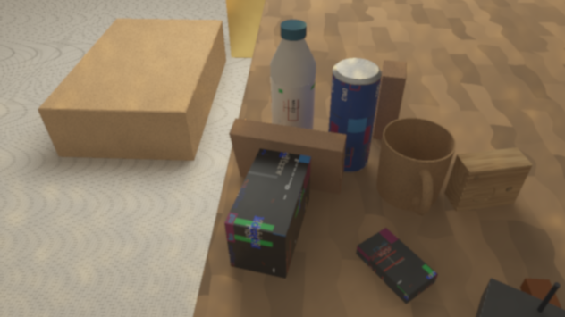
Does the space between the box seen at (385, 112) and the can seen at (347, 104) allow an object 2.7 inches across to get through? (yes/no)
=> No
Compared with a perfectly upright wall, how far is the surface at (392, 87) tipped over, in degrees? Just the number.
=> 0
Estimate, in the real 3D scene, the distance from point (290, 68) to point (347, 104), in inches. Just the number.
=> 3.1
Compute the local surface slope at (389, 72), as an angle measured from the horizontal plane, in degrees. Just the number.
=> 2
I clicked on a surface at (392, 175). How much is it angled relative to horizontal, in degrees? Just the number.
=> 88
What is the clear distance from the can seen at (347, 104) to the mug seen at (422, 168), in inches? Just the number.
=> 0.7
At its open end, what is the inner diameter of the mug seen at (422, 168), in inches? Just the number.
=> 2.9
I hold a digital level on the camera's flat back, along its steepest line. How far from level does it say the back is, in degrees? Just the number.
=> 49
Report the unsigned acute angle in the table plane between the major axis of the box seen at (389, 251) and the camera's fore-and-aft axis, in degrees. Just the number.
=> 34
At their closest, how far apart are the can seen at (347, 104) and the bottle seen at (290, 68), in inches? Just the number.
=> 1.2
